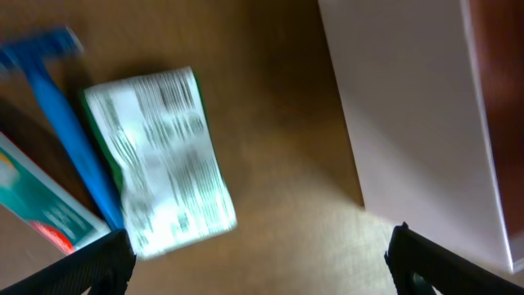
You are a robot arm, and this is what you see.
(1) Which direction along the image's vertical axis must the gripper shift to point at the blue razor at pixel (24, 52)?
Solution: up
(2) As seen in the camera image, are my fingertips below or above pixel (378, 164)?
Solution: below
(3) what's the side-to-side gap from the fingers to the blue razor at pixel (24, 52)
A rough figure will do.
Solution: left by 0.12 m
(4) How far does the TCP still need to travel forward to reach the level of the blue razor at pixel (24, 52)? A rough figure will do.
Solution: 0.07 m
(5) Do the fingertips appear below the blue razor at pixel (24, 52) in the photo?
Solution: yes
